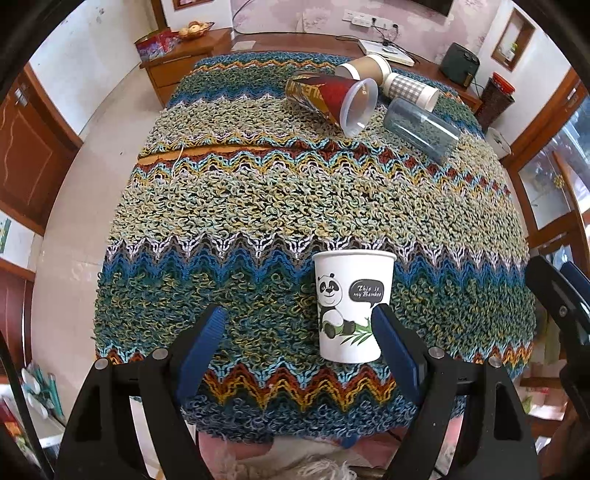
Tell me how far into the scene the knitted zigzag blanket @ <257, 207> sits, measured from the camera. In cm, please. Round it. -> Close to 24 cm.
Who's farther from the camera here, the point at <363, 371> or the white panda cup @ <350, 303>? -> The point at <363, 371> lies farther out.
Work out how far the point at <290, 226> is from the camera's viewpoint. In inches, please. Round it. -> Roughly 9 in from the viewpoint.
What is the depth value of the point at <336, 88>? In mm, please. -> 224 mm.
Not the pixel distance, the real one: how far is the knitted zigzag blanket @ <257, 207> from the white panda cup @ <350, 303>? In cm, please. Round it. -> It's about 15 cm.
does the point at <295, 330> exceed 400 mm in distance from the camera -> no
